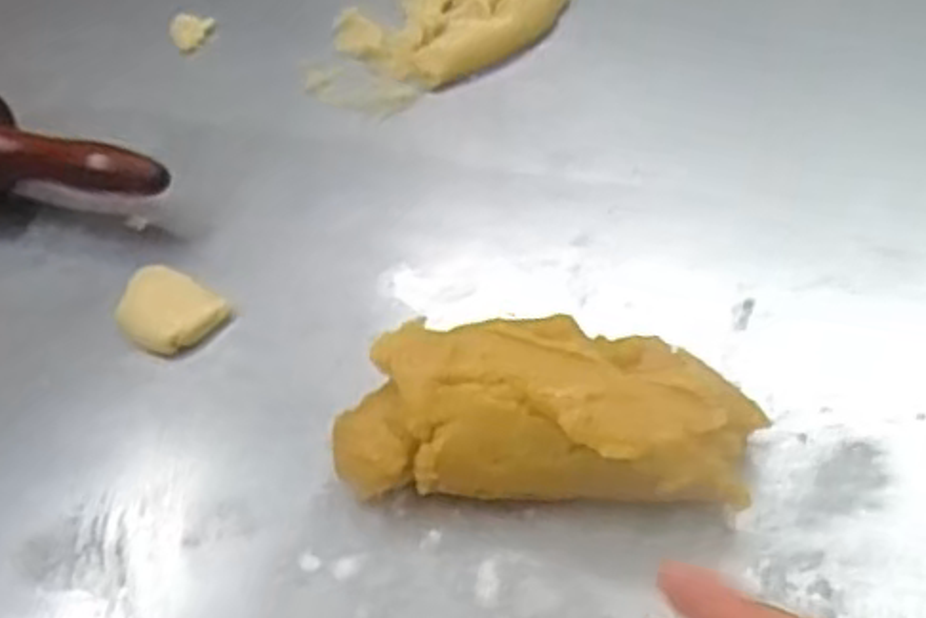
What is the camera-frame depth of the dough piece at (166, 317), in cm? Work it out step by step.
Edge pixels: (133, 274), (220, 330)
Actual size across the view ≈ 5.1 cm
Size in pixels = √((220 - 133)² + (330 - 274)²) = 103 px
Focal length ≈ 1090 px
Depth = focal length · actual size / size in pixels = 1090 · 5.1 / 103 = 54.0 cm
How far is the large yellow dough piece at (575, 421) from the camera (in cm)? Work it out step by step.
Edge pixels: (335, 421), (766, 427)
Actual size across the view ≈ 19.0 cm
Size in pixels = √((766 - 335)² + (427 - 421)²) = 431 px
Depth = focal length · actual size / size in pixels = 1090 · 19.0 / 431 = 48.1 cm
